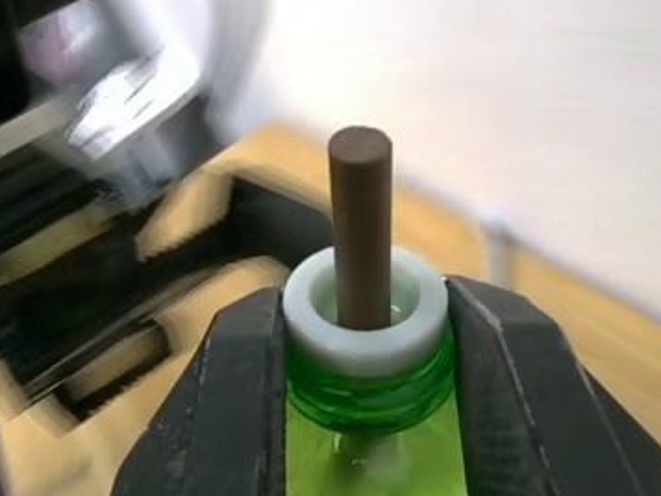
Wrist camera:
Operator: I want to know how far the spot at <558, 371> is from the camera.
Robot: About 7.3cm.
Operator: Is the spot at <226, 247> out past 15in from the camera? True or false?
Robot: False.
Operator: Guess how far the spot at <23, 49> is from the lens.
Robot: 14.3cm, roughly.
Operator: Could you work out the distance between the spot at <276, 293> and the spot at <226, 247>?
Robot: roughly 8.0cm
